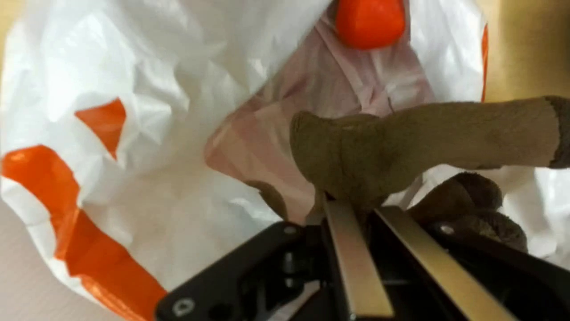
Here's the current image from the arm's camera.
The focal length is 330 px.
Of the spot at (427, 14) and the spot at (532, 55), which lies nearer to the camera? spot at (427, 14)
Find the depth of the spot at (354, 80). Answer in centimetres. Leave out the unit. 24.0
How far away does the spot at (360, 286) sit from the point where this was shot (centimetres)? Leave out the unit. 8.2
